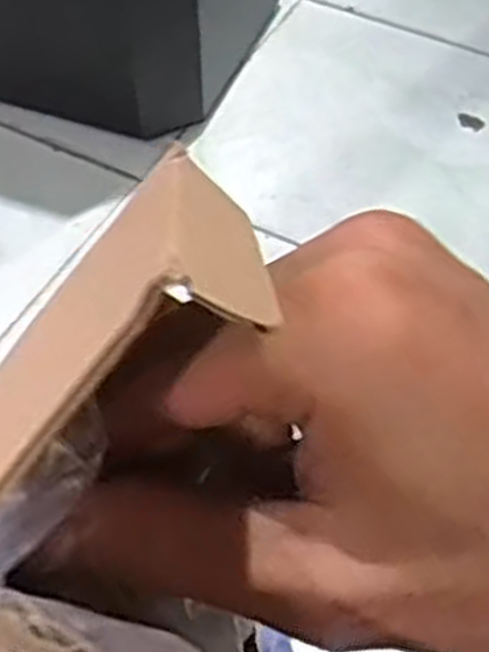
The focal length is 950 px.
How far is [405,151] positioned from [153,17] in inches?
12.92

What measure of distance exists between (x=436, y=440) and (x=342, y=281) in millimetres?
29

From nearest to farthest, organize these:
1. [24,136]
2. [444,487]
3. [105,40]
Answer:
1. [444,487]
2. [105,40]
3. [24,136]

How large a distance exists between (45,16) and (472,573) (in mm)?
899

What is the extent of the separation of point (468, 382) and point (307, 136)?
3.128ft

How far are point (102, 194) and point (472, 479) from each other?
890 mm

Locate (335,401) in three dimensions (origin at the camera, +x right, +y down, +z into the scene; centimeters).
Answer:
(1.5, 1.2, 15.7)

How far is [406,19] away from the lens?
3.864ft

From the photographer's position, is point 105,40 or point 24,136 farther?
point 24,136

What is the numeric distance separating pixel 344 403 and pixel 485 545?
0.112 ft

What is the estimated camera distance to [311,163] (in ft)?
3.521

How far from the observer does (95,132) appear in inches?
41.78

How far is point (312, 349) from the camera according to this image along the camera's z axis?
0.514 ft

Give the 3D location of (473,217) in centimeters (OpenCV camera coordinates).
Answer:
(25.2, -11.9, 103.2)

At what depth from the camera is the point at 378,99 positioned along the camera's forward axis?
1096 mm

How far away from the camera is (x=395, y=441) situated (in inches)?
6.14

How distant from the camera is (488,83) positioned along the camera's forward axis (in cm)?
109.4

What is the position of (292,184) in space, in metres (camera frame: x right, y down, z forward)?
(0.055, -0.160, 1.064)

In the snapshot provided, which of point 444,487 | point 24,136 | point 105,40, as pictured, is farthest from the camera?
point 24,136

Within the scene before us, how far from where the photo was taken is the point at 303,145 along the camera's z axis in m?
1.079

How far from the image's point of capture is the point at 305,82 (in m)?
1.118
